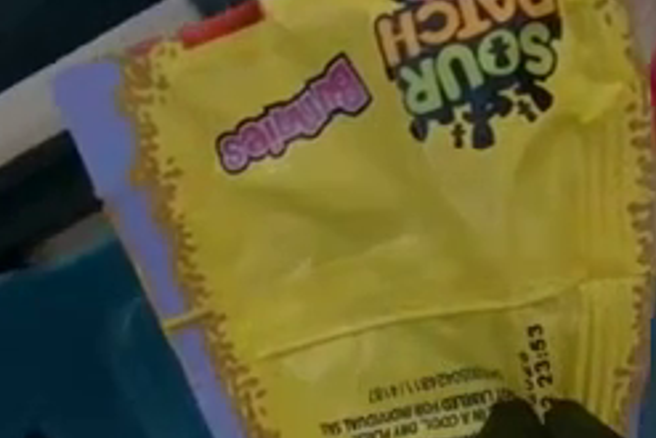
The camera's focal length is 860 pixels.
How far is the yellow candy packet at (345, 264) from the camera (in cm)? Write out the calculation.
Physical size ≈ 6.9 cm
Edges: (165, 336), (654, 144)
Size in the image = √((654 − 165)² + (336 − 144)²) = 525 px
Distance = focal length × physical size ÷ size in the image = 860 × 6.9 ÷ 525 = 11.3 cm
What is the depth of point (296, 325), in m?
0.11
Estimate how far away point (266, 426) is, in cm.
11.7
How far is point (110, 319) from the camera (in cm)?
24.4
